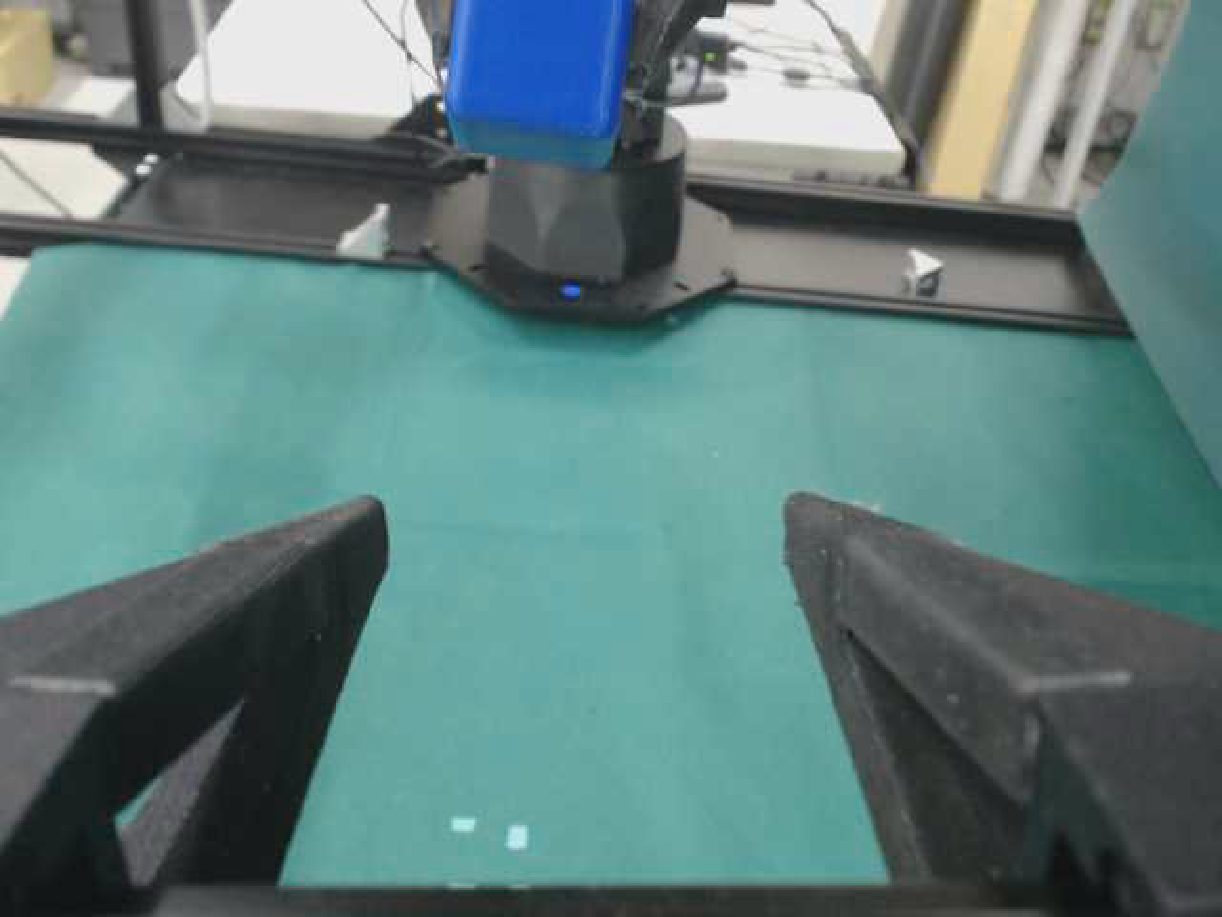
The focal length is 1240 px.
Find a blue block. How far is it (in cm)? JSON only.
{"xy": [537, 65], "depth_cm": 27.8}
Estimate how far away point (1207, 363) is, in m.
0.675
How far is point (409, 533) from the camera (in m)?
0.564
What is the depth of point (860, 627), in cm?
13.2
